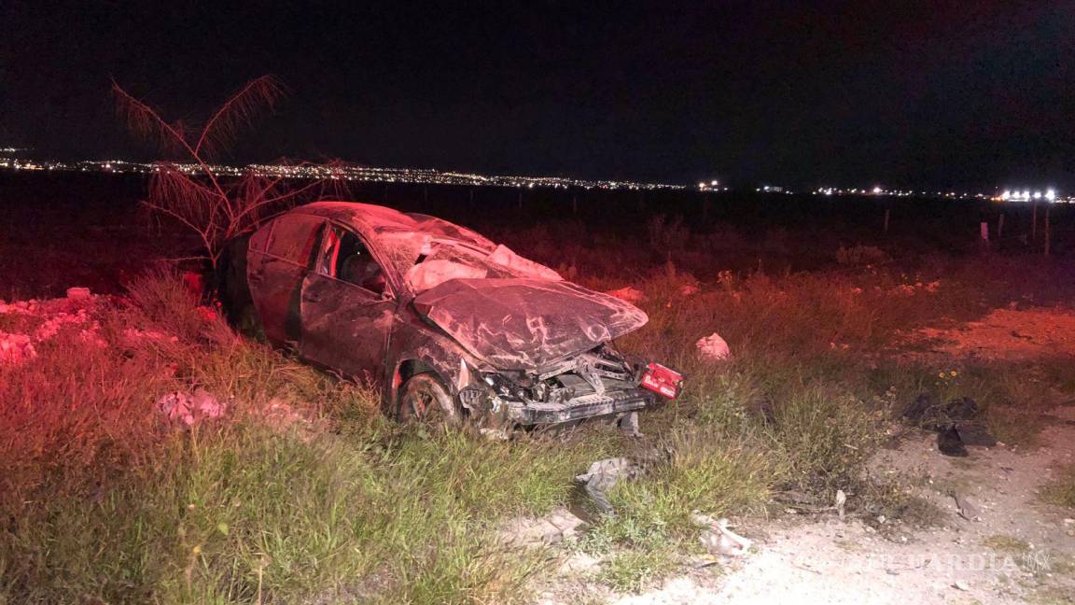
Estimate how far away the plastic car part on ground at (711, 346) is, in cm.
766.0
